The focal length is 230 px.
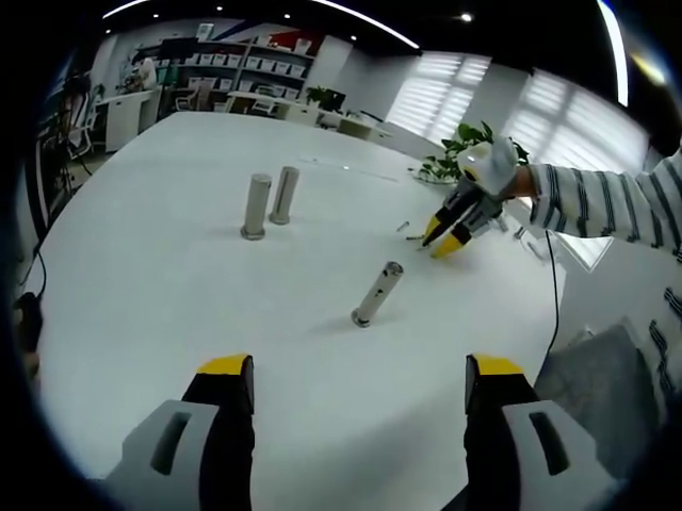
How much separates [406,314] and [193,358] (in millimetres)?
190

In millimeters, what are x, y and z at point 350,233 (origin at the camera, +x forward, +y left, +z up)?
(292, 8, 34)

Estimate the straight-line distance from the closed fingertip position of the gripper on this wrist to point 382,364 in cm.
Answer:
5.5

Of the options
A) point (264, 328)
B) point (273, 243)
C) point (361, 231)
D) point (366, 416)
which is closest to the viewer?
point (366, 416)

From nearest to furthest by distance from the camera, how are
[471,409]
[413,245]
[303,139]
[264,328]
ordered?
1. [471,409]
2. [264,328]
3. [413,245]
4. [303,139]

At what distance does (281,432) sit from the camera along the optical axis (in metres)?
0.097

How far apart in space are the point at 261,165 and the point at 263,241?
22.5 centimetres

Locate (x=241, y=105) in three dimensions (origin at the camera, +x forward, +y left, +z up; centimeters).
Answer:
(315.0, 219.6, 294.5)

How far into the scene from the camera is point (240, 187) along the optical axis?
0.278 metres

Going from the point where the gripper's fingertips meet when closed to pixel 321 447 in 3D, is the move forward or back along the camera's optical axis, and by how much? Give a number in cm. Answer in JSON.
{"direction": "back", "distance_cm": 1.7}

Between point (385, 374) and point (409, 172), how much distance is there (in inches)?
31.77

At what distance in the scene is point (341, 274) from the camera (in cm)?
22.5

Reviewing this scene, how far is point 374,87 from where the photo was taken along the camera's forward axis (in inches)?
146.62

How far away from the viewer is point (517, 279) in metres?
0.443

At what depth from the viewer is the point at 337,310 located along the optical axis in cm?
18.9

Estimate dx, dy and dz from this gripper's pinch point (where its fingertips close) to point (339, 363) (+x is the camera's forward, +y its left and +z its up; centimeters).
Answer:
(3.5, 1.6, -1.7)

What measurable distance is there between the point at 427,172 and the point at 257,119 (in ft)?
2.266

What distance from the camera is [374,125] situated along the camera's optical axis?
3.245 metres

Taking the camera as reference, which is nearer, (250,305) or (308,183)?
(250,305)

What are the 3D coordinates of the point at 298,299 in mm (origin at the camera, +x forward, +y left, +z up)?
(181, 47, -33)

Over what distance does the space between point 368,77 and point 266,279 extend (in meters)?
5.545

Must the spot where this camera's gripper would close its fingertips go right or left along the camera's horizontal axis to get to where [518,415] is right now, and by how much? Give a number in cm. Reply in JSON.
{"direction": "right", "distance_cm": 5.2}

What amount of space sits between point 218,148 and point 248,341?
423mm

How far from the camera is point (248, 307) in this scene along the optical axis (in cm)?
15.5

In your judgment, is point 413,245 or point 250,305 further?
point 413,245

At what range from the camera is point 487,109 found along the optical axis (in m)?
2.006
